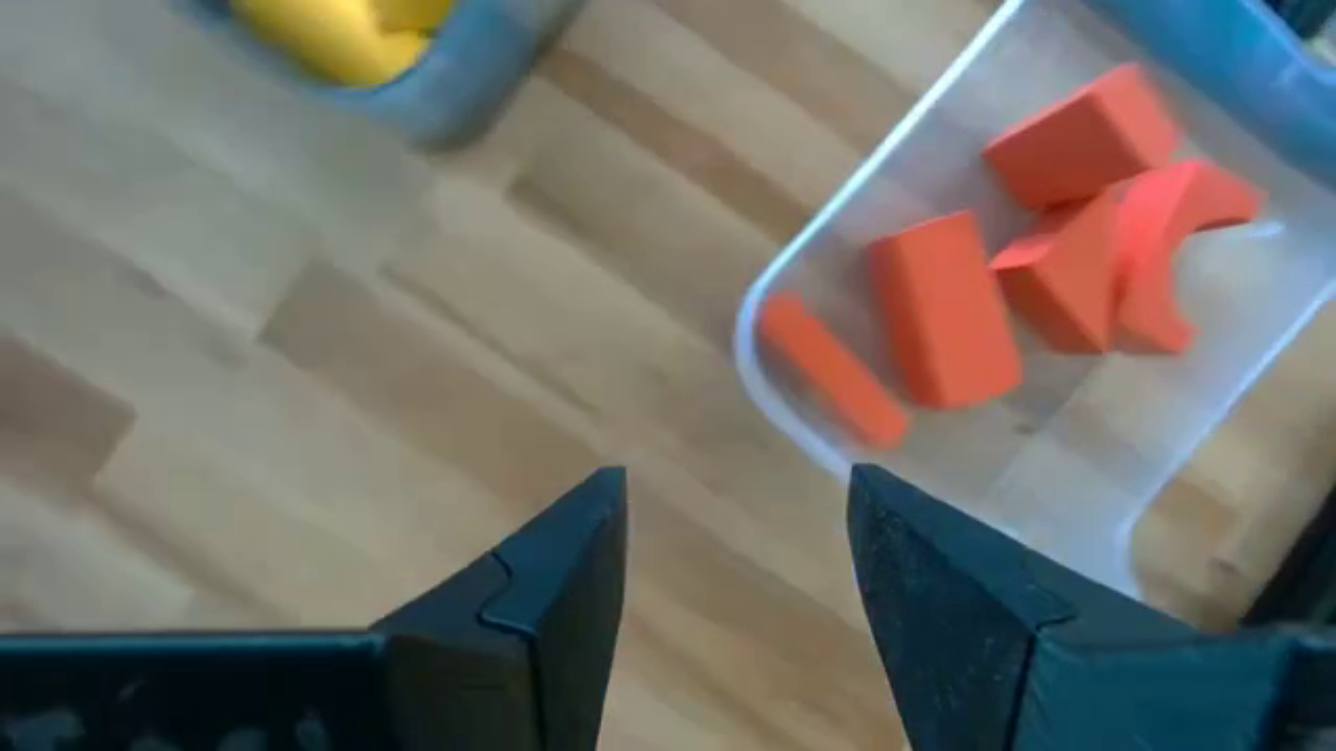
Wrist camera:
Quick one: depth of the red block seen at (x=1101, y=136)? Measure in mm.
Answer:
roughly 197mm
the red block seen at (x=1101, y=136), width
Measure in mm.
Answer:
roughly 29mm
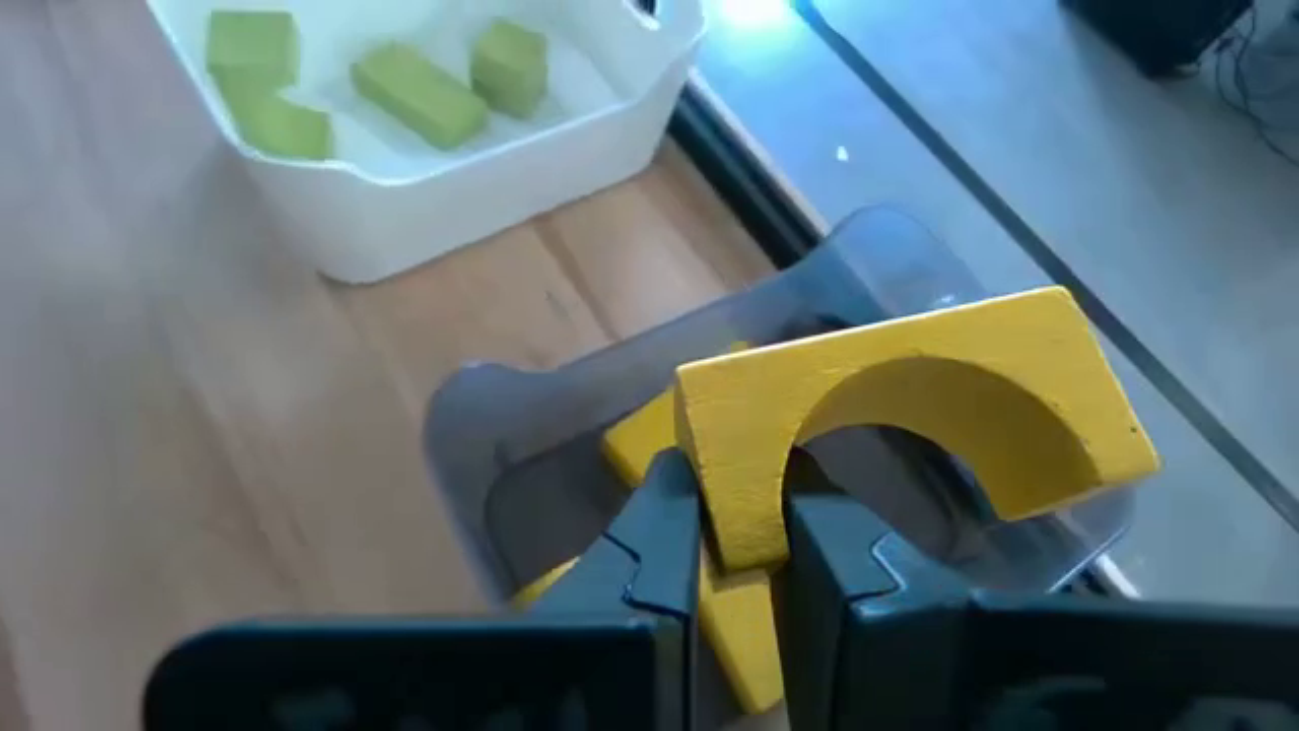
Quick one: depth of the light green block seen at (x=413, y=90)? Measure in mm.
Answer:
roughly 315mm
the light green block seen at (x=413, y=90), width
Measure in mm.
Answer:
roughly 32mm
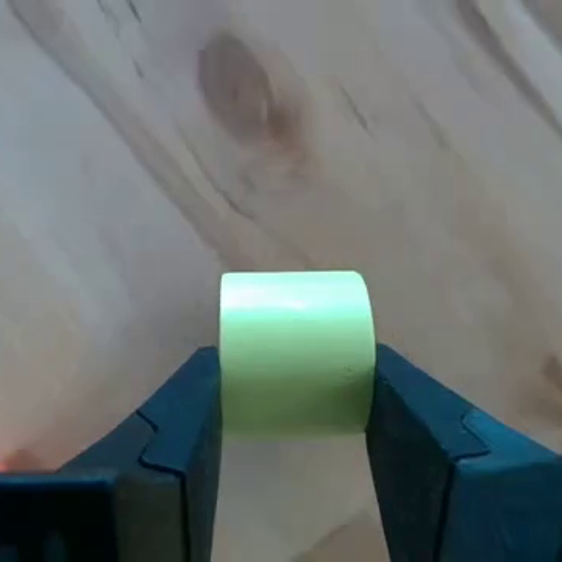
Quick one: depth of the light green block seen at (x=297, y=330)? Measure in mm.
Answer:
roughly 94mm
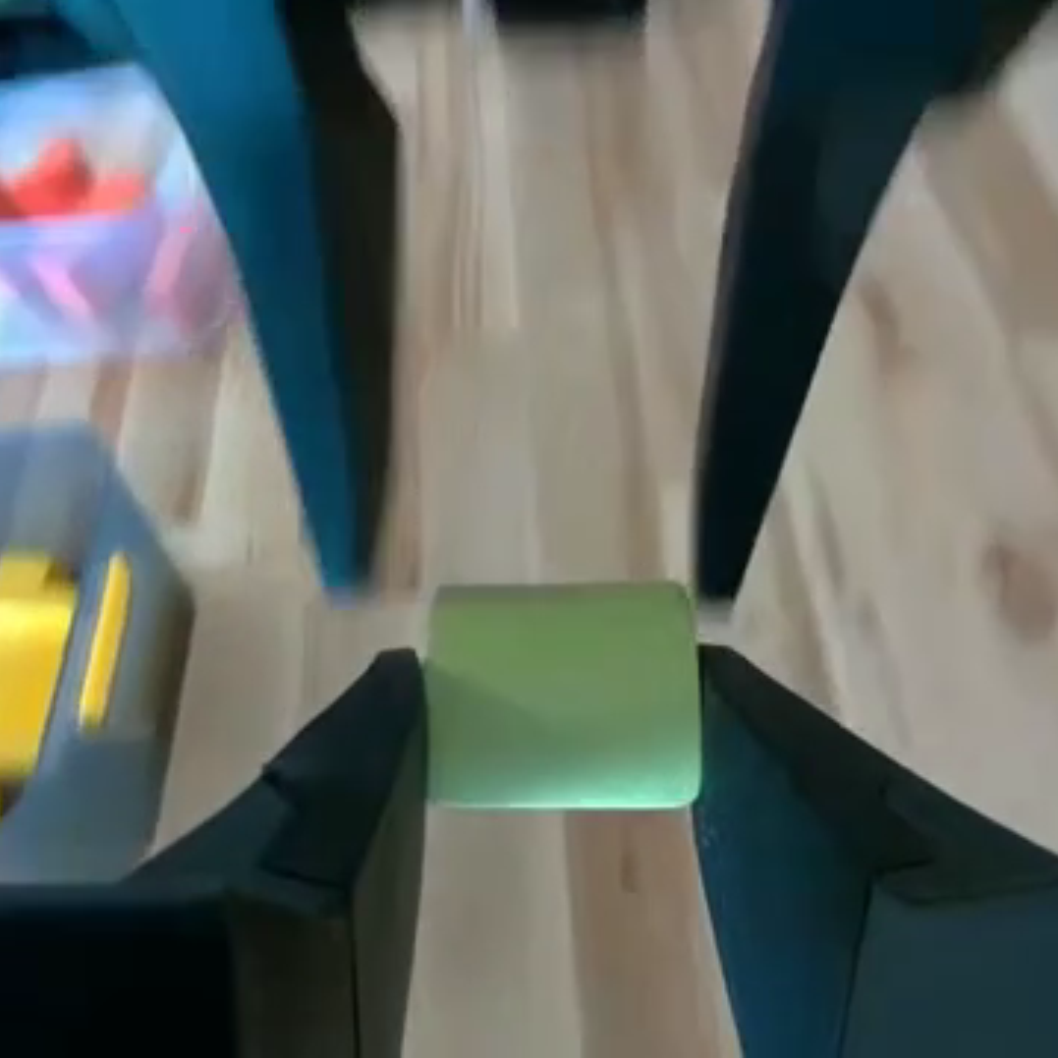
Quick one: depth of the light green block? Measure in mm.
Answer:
roughly 96mm
